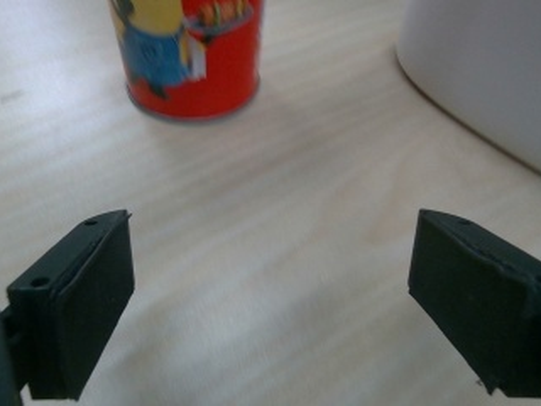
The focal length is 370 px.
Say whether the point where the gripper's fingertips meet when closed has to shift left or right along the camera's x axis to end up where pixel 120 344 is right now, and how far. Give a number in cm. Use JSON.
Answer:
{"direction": "left", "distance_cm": 4.8}

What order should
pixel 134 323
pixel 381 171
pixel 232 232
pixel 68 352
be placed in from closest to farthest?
pixel 68 352 < pixel 134 323 < pixel 232 232 < pixel 381 171

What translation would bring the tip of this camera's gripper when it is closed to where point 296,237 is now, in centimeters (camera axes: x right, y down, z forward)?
(0.9, 0.6, 2.9)

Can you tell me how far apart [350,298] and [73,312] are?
93mm

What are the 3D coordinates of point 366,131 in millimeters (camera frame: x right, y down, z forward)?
(46, -35, 182)

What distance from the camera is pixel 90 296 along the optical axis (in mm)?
69

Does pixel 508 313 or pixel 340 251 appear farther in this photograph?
pixel 340 251

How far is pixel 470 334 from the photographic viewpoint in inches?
3.01

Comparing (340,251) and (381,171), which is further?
(381,171)

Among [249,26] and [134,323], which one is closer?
[134,323]

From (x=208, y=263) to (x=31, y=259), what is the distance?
63 mm

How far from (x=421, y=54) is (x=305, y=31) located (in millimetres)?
75

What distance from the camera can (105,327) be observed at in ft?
0.247

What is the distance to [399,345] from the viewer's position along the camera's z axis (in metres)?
0.123

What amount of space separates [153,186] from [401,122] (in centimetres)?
12.5

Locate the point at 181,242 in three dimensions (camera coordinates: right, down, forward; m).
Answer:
(-0.033, 0.015, 0.135)

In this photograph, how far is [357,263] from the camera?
5.48 inches

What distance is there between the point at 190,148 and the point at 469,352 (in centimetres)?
12.7

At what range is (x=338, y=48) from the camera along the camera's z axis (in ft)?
0.730

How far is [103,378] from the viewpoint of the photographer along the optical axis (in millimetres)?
106

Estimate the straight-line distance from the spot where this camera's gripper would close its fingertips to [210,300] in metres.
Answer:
0.035

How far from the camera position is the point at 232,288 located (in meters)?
0.127

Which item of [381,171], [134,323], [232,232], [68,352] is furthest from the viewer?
[381,171]

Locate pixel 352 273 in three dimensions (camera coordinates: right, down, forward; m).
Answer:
(0.030, 0.026, 0.136)

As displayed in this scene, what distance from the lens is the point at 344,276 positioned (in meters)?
0.135

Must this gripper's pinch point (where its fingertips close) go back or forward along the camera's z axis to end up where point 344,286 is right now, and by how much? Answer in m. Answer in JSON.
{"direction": "forward", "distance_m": 0.019}

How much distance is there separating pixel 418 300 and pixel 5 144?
0.560 ft
